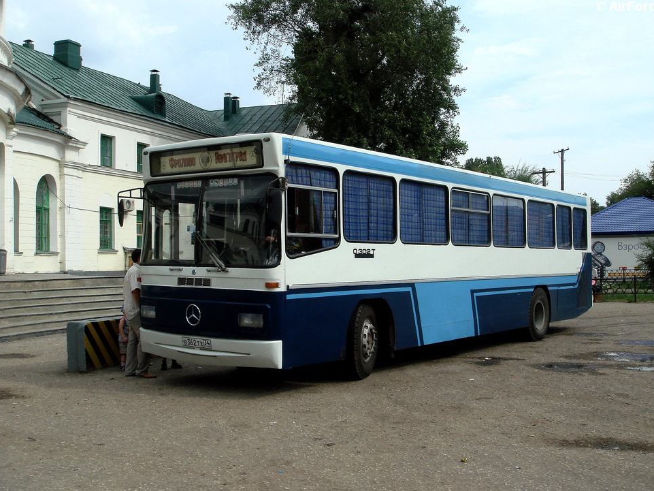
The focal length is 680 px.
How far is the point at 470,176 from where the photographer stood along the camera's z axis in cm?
1223

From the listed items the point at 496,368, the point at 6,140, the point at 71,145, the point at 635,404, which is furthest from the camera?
the point at 71,145

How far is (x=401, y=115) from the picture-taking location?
30.9 m

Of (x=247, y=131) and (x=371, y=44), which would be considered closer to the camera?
(x=371, y=44)

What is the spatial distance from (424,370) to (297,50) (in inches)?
949

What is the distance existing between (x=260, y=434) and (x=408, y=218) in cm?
484

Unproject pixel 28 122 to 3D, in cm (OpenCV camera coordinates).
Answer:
(-1160, -478, 2668)

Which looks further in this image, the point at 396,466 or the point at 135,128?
the point at 135,128

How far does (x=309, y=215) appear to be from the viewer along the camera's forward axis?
8.48 meters

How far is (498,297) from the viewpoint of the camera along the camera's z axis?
41.7 ft

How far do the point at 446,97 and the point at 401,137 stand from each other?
3.74 m

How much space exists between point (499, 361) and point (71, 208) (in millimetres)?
23620

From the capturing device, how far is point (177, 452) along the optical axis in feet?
19.2

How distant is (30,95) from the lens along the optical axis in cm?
2338

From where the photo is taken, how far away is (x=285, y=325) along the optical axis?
26.1ft

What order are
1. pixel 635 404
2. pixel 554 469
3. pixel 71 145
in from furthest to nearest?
1. pixel 71 145
2. pixel 635 404
3. pixel 554 469

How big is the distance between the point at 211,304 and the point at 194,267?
1.78ft

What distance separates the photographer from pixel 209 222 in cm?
837

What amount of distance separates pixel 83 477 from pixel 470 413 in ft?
13.3

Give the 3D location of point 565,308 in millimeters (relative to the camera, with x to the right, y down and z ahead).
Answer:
(5384, 1411, 15388)

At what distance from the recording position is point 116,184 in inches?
1307

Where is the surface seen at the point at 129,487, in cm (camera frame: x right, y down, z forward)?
(-143, 175, 496)

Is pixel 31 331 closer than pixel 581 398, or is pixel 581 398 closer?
pixel 581 398
